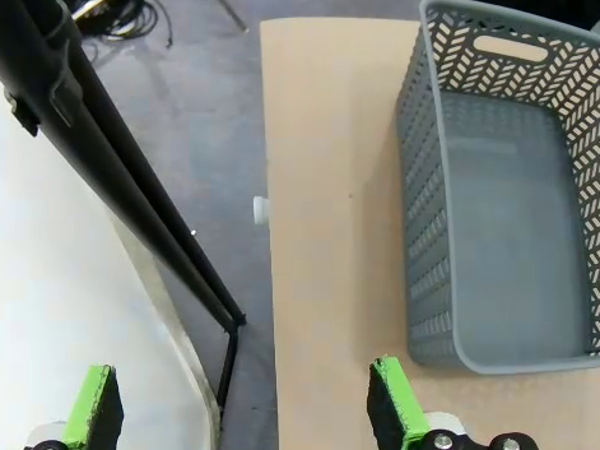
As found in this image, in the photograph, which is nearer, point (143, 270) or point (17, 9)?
point (17, 9)

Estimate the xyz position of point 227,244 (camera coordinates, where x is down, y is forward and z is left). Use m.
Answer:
(0.054, 1.316, 0.208)

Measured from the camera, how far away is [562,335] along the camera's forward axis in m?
0.39

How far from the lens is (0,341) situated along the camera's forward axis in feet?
1.29

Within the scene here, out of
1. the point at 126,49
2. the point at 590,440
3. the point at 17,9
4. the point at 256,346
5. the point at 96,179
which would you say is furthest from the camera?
the point at 126,49

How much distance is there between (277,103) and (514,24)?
0.25 metres

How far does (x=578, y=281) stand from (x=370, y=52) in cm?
32.8

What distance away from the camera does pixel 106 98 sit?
0.839ft

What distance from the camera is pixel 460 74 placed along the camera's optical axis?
17.40 inches

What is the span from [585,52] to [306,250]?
1.139 feet

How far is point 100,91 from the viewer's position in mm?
242

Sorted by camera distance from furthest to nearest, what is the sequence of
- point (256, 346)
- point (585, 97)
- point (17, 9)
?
point (256, 346) → point (585, 97) → point (17, 9)

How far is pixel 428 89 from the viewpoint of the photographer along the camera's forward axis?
1.117 feet

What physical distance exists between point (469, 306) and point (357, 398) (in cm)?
13.0

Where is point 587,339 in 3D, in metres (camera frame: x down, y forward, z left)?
(0.111, 0.393, -0.292)

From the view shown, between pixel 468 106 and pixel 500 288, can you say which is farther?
pixel 468 106

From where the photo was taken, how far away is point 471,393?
376mm

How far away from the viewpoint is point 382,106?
462 mm

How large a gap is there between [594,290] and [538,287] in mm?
67

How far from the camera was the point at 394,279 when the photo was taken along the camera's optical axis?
405 mm

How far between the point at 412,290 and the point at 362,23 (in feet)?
1.01

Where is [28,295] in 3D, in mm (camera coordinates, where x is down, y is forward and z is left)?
(88, 516, 346)

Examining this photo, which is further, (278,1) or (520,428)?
(278,1)
